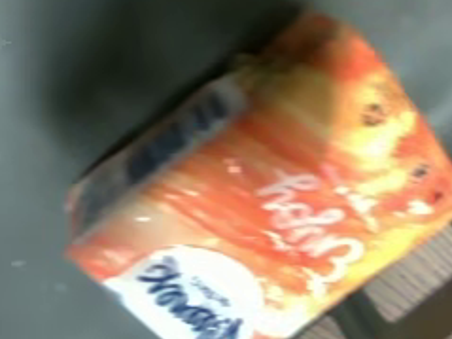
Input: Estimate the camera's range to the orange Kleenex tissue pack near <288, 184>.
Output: 4.6 in
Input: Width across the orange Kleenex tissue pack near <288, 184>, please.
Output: 2.7 in
